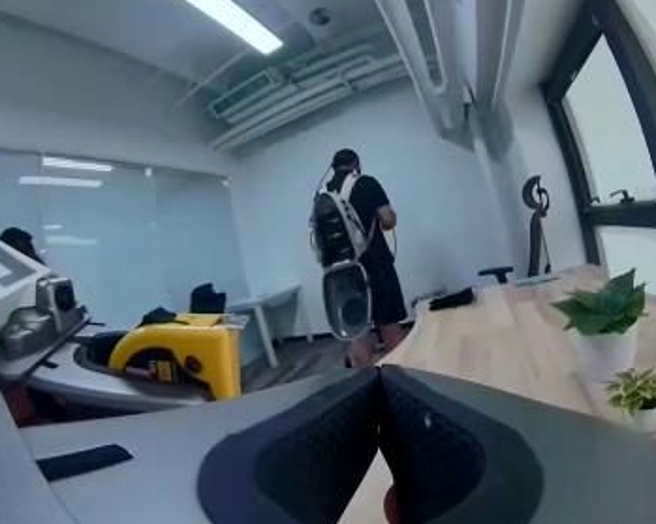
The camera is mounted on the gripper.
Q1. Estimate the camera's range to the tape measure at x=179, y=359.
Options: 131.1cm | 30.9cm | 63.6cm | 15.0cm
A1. 15.0cm

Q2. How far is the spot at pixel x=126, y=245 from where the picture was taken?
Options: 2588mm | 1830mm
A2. 2588mm

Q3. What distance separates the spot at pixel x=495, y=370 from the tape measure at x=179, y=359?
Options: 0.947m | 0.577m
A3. 0.577m

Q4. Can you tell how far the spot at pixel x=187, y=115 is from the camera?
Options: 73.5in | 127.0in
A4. 127.0in

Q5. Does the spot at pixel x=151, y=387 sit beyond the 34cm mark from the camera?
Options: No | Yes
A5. No

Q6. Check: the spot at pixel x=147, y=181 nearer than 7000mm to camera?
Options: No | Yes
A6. Yes

